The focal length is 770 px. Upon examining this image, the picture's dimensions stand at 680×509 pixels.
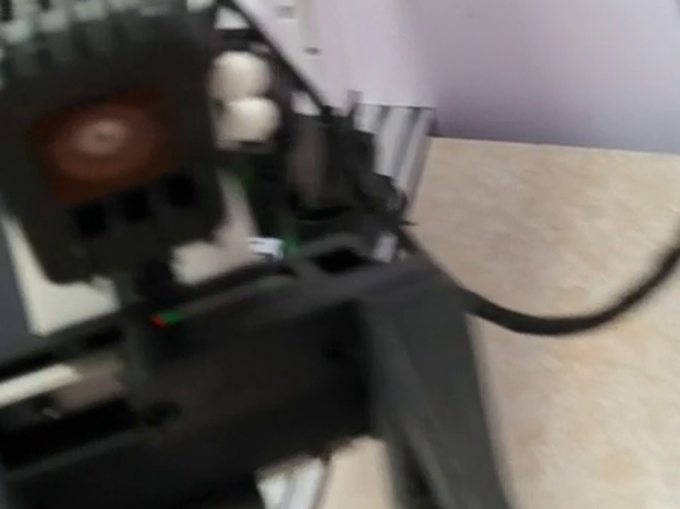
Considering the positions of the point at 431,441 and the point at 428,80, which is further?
the point at 428,80

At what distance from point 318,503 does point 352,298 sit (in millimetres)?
313

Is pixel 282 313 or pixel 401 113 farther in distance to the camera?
pixel 401 113

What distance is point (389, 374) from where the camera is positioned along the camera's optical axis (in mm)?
149

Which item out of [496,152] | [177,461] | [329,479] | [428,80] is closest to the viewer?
[177,461]

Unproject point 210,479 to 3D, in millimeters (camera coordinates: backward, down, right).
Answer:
(-169, 51, -29)

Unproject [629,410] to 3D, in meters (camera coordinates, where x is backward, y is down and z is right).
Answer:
(-0.458, 0.098, 0.180)

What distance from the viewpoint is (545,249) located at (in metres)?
0.57

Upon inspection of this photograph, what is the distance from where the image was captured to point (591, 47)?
63.9 cm

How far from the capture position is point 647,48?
624 millimetres

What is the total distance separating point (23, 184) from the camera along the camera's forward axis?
0.358ft

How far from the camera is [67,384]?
0.15 meters

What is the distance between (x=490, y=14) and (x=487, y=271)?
239 millimetres

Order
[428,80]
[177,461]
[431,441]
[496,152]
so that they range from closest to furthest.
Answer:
1. [431,441]
2. [177,461]
3. [496,152]
4. [428,80]

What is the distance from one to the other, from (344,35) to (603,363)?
0.39 m

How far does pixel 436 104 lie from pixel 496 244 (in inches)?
7.95

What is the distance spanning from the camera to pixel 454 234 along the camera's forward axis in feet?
1.95

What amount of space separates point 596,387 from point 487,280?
11.8 centimetres

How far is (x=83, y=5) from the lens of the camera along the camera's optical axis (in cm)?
9.5

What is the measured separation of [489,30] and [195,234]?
1.913 feet

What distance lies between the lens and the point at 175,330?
0.15m

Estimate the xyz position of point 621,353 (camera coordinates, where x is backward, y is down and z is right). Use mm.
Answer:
(-491, 66, 187)
